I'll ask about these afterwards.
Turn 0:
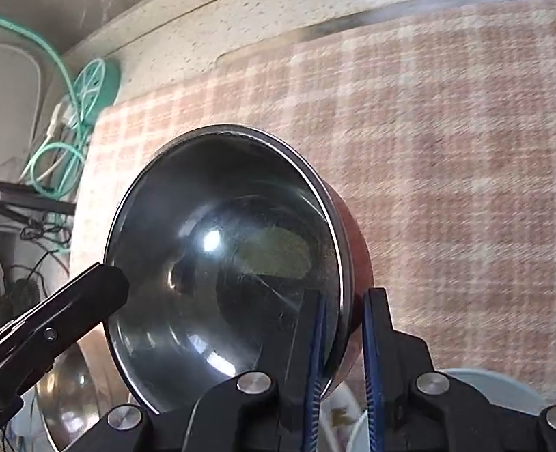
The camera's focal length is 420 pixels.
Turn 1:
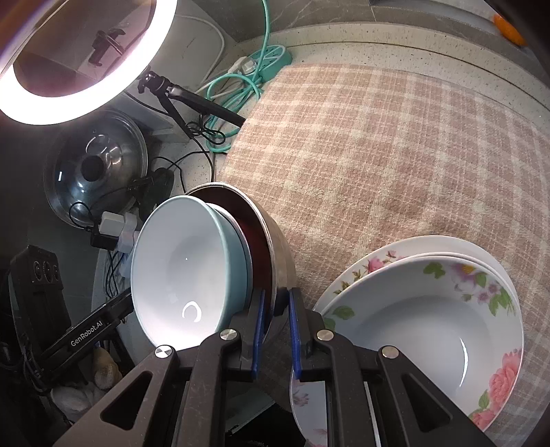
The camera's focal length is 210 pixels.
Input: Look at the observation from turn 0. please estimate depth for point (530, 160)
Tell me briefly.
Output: Looking through the camera, point (530, 160) is about 21 centimeters away.
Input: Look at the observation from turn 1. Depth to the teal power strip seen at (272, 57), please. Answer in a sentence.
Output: The image puts the teal power strip seen at (272, 57) at a depth of 30 centimeters.
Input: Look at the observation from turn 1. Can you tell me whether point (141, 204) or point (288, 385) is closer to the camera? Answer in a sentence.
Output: Of point (288, 385) and point (141, 204), the one nearer the lens is point (288, 385).
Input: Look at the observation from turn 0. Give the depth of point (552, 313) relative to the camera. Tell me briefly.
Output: Looking through the camera, point (552, 313) is about 19 centimeters away.
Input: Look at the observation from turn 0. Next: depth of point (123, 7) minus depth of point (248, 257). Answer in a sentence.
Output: The depth of point (123, 7) minus the depth of point (248, 257) comes out to 34 centimeters.
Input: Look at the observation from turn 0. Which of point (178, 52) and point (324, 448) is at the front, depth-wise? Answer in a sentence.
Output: Looking at point (178, 52) and point (324, 448), the camera sits closer to point (324, 448).
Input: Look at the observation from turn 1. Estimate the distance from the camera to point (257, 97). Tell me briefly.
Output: Point (257, 97) lies at roughly 30 centimeters from the camera.
